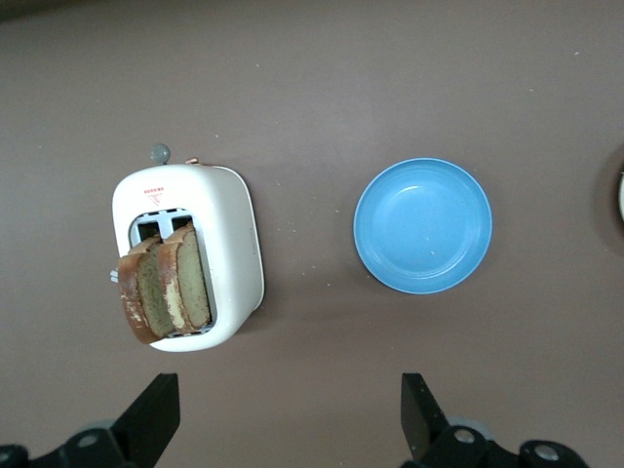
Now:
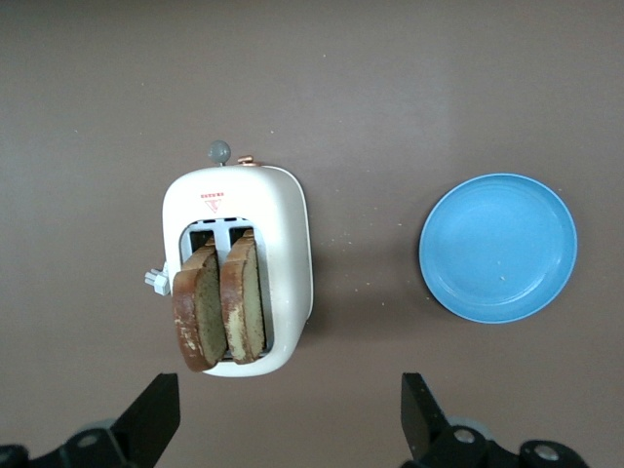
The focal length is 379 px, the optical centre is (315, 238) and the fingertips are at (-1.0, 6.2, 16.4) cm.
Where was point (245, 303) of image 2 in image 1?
[181, 278]
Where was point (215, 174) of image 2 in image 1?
[156, 171]
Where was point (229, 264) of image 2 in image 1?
[165, 245]
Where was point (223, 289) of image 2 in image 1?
[160, 266]
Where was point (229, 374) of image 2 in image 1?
[179, 349]
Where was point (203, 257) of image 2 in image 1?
[147, 244]
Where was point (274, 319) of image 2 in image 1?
[215, 295]
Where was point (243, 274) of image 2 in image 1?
[178, 253]
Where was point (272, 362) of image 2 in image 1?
[218, 334]
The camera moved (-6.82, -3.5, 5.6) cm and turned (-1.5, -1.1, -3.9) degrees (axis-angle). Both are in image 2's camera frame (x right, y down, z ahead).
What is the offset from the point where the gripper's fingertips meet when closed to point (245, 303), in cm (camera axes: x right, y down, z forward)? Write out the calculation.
Match in image 1: (181, 278)
Lens distortion: small
Corrected for the turn = (181, 278) rotated by (1.5, 1.1, 3.9) degrees = (187, 259)
Shift in x = 187 - 245 = -58 px
Pixels from centre = 187 - 315 = -128 px
Depth = (focal length * move right - pixels from centre * move ahead) / shift = (379 * (-6.82) - (-128) * 5.6) / (-58) = (-2584.78 - (-716.8)) / (-58) = -1867.98 / (-58) = 32.2 cm
Right of the camera = (x - centre x) * depth / focal length = (245 - 315) * 32.2 / 379 = -5.9 cm
Down from the camera = (y - centre y) * depth / focal length = (303 - 238) * 32.2 / 379 = 5.5 cm
From the fingertips = (right, down, depth) - fingertips = (-5.9, 5.5, 32.2) - (-1.0, 6.2, 16.4) = (-4.9, -0.7, 15.8) cm
Between the fingers? no
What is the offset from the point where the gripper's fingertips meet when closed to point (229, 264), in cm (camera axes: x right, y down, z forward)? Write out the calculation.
Match in image 1: (165, 245)
Lens distortion: small
Corrected for the turn = (165, 245) rotated by (1.5, 1.1, 3.9) degrees = (174, 225)
Shift in x = 174 - 229 = -55 px
Pixels from centre = 174 - 315 = -141 px
Depth = (focal length * move right - pixels from centre * move ahead) / shift = (379 * (-6.82) - (-141) * 5.6) / (-55) = (-2584.78 - (-789.6)) / (-55) = -1795.18 / (-55) = 32.6 cm
Right of the camera = (x - centre x) * depth / focal length = (229 - 315) * 32.6 / 379 = -7.4 cm
Down from the camera = (y - centre y) * depth / focal length = (264 - 238) * 32.6 / 379 = 2.2 cm
From the fingertips = (right, down, depth) - fingertips = (-7.4, 2.2, 32.6) - (-1.0, 6.2, 16.4) = (-6.4, -4.0, 16.2) cm
Between the fingers? no
